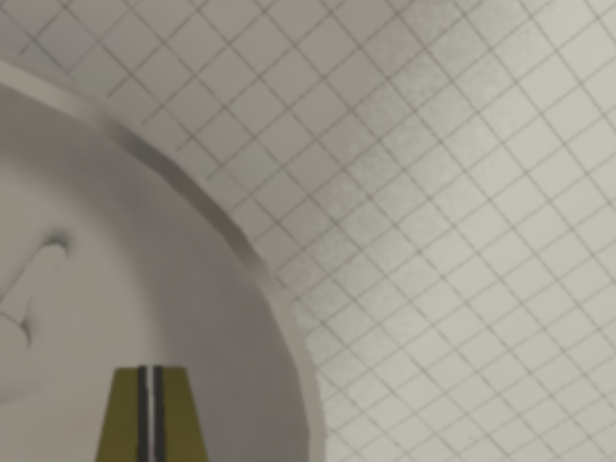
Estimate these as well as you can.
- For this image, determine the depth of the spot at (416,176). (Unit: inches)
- 6.7 in
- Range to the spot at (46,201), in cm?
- 14.8 cm
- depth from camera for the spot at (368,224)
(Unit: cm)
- 17.5 cm
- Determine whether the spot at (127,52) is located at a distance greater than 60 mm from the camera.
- Yes
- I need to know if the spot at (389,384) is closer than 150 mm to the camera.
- No
